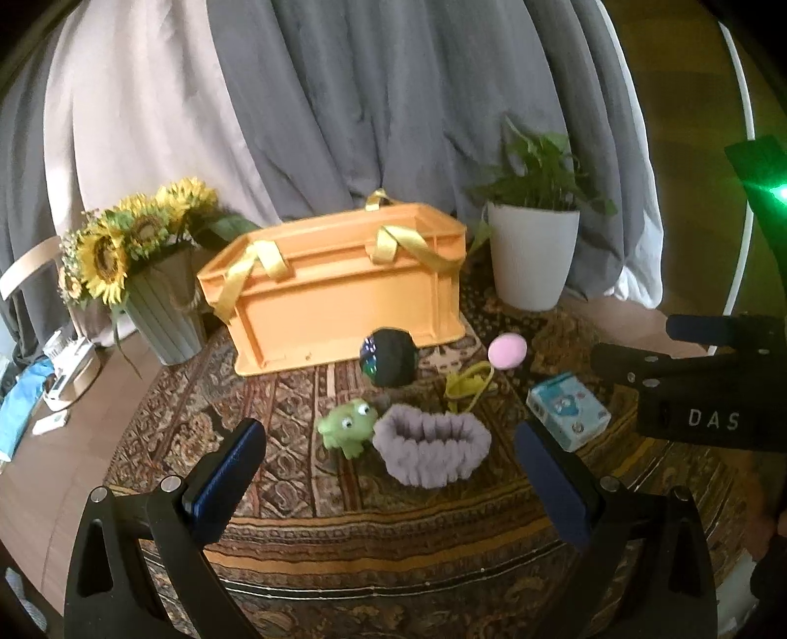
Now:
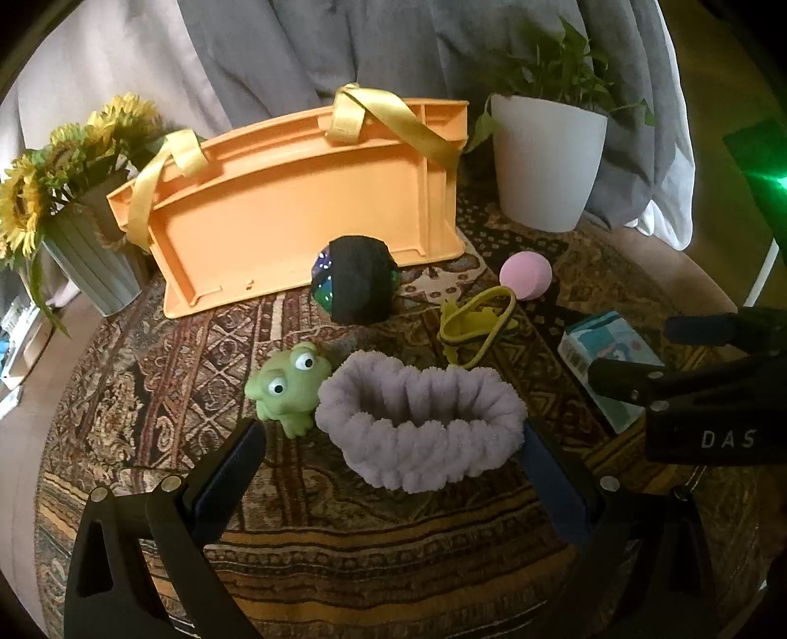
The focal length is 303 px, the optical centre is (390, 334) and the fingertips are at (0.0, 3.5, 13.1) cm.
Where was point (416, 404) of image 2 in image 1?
[428, 432]
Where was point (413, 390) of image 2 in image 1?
[426, 425]
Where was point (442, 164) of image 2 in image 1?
[448, 273]
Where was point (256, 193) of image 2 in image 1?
[317, 292]
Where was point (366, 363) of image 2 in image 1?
[401, 410]
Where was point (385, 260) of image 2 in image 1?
[410, 346]
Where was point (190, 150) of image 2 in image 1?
[274, 258]
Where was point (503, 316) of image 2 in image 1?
[485, 382]
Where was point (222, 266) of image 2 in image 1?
[287, 341]
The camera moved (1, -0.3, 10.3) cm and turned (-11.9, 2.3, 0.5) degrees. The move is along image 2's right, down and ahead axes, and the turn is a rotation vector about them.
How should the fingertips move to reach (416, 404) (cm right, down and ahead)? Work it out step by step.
In image 1: (428, 432)
Lens distortion: too large to triangulate
Estimated depth ≈ 11.8 cm
Right of the camera = (x − centre x) × depth / focal length = (416 − 390) × 11.8 / 303 = 1.0 cm
Down from the camera = (y − centre y) × depth / focal length = (404 − 334) × 11.8 / 303 = 2.7 cm
From the fingertips = (right, down, depth) − fingertips = (1.0, 2.7, 11.8) − (0.0, 3.5, 13.1) = (1.0, -0.8, -1.3) cm
Is that point where the fingertips would close? yes
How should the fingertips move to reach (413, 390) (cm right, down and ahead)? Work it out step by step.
In image 1: (426, 425)
Lens distortion: too large to triangulate
Estimated depth ≈ 11.7 cm
Right of the camera = (x − centre x) × depth / focal length = (413 − 390) × 11.7 / 303 = 0.9 cm
Down from the camera = (y − centre y) × depth / focal length = (390 − 334) × 11.7 / 303 = 2.2 cm
From the fingertips = (right, down, depth) − fingertips = (0.9, 2.2, 11.7) − (0.0, 3.5, 13.1) = (0.9, -1.3, -1.4) cm
Is that point where the fingertips would close? maybe
